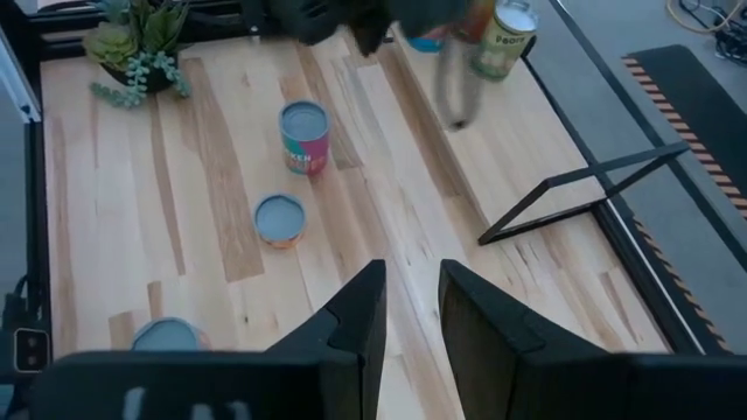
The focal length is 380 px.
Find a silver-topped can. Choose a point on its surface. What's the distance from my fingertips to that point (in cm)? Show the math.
Where the fingertips would meet: pixel (417, 274), depth ≈ 10.9 cm
Silver-topped can: pixel (511, 27), depth ≈ 52.1 cm
Ahead = object depth − fingertip depth = 52.1 − 10.9 = 41.2 cm
Right of the fingertips ≈ 17.1 cm
Down from the fingertips ≈ -27.3 cm
Straight-line distance = √(ahead² + right² + down²) = √(41.2² + 17.1² + (-27.3)²) = 52.3 cm
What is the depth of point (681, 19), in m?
2.382
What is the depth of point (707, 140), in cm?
194.8
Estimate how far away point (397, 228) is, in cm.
53.0
